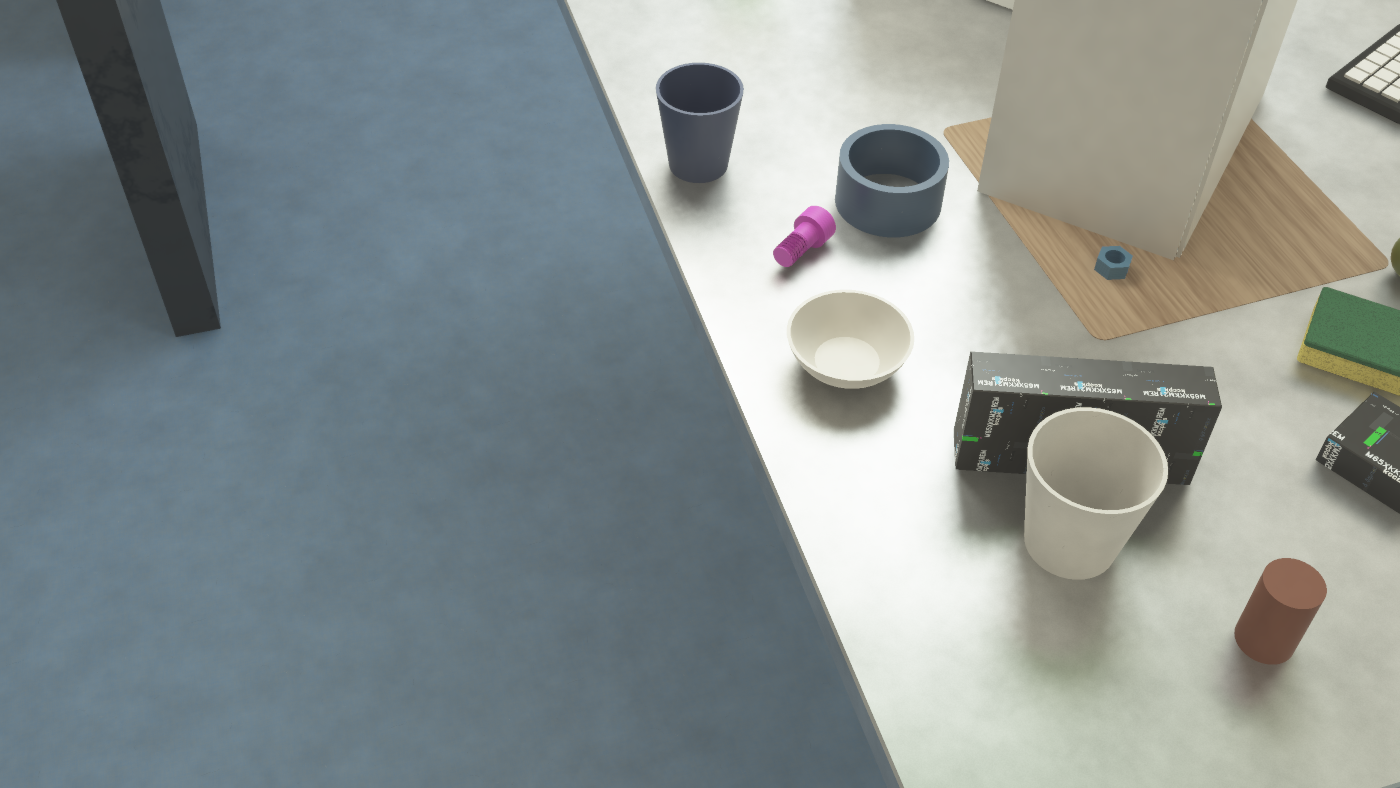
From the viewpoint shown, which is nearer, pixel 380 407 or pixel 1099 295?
pixel 1099 295

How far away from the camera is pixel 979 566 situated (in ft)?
3.302

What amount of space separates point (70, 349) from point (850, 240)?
1397 millimetres

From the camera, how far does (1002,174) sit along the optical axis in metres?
1.247

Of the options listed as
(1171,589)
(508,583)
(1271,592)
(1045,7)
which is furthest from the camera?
(508,583)

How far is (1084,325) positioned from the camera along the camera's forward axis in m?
1.164

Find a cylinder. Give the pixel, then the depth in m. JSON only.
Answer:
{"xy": [1280, 610], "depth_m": 0.917}

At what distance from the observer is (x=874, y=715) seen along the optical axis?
928 mm

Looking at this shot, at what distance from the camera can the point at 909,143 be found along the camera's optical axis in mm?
1259

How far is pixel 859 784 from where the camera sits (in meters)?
1.703

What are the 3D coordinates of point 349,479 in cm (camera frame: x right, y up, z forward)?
(-47.5, -11.6, 199.7)

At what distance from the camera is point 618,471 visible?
201.2 centimetres

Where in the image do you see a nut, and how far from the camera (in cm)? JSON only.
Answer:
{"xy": [1113, 262], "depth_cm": 121.3}

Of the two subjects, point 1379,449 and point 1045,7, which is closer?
point 1379,449

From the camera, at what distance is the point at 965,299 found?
3.882 ft

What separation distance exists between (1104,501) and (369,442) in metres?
1.260

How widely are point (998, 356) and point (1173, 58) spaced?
0.277 m

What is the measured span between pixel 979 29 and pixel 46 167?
1.676 metres

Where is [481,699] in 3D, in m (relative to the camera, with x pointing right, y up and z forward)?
(-0.263, -0.367, 1.772)
